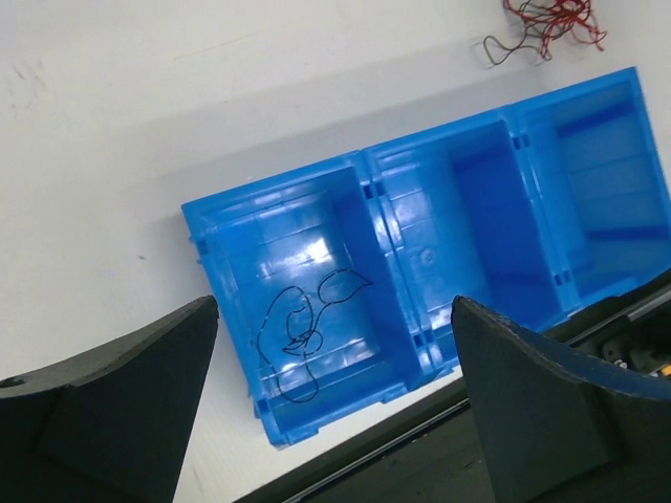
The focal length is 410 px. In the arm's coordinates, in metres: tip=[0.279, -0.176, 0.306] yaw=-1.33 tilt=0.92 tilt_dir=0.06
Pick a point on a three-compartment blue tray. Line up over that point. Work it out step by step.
Three-compartment blue tray: pixel (527, 206)
Going straight down, the gripper lands at: (274, 279)
Offset right in the image ≈ 0.229 m
Offset up in the image ≈ 0.069 m
Image right, in the arm's axes = (cos(yaw), sin(yaw)) = (cos(-1.33), sin(-1.33)) = (0.238, -0.971)
Image up, in the arm's axes = (-sin(yaw), cos(yaw)) = (0.971, 0.238)
Move = offset right × image right + offset up × image up = 0.229 × (0.238, -0.971) + 0.069 × (0.971, 0.238) = (0.122, -0.206) m
Goal = tip + move = (0.279, -0.176) + (0.122, -0.206) = (0.401, -0.382) m
Length of the move = √(0.122² + (-0.206)²) = 0.239 m
Lined up already (within 0.02 m)? 0.239 ≥ 0.02, so no
